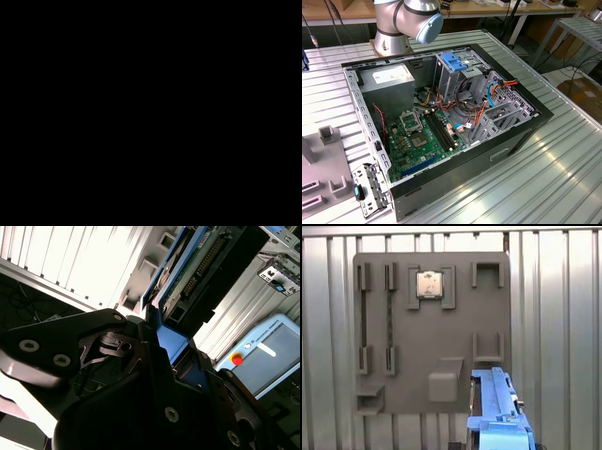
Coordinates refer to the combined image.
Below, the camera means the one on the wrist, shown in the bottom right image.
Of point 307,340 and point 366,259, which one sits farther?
point 307,340

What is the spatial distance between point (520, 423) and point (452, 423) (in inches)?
15.42

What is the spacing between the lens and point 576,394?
50.4 centimetres

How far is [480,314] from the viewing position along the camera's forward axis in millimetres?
491

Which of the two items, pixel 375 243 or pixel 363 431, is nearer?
pixel 375 243

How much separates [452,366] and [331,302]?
0.20 metres

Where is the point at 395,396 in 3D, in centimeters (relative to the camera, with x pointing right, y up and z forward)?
(-7.6, -7.8, 51.2)

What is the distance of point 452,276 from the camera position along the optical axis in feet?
1.57

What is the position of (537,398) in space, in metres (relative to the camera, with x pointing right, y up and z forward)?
(0.118, -0.083, 0.508)

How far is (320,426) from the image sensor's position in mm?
540

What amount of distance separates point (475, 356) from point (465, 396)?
0.07 m

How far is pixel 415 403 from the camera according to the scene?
513 millimetres

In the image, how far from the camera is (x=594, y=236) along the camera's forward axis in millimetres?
478

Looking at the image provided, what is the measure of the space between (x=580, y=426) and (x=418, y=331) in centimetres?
26.0

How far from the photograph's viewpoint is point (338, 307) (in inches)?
20.38

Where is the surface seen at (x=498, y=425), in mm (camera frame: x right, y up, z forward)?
(17, -31, 133)

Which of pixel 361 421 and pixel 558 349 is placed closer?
pixel 558 349

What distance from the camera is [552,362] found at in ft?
1.65

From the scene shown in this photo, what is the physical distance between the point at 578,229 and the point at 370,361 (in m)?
0.33

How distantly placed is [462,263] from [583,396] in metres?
0.25

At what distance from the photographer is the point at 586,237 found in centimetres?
47.8
